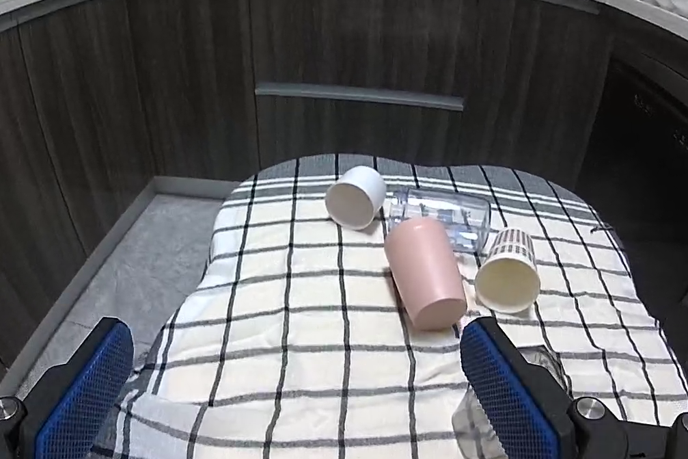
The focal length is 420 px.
Looking at the small cup at 352,201, how wide is it? Give it in inches. Roughly is fine. Return JSON.
=> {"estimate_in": 3}
Looking at the pink cup at 417,247, how wide is it? Give it in inches. Roughly is fine. Return JSON.
=> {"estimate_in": 3}
If I'm looking through this camera, how far away is the pink cup at 417,247? Give it in inches. Roughly is fine. Return JSON.
=> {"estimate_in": 17}
What is the distance between the camera and the small cup at 352,201? Give it in inches. Roughly is fine. Return JSON.
=> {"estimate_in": 21}
